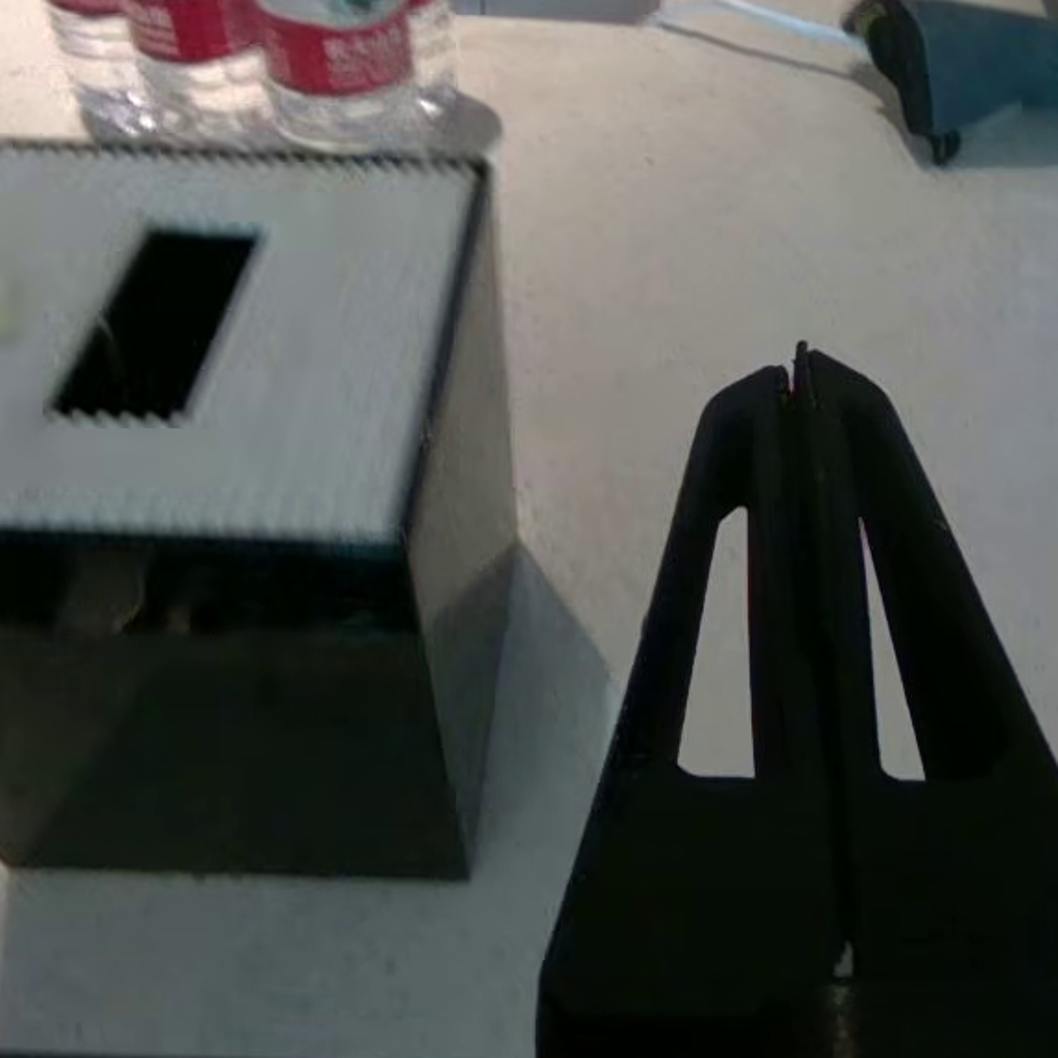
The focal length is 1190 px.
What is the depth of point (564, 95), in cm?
62.1
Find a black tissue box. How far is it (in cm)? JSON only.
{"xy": [122, 495], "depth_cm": 22.3}
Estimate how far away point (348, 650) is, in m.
0.244
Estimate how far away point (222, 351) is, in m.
0.253
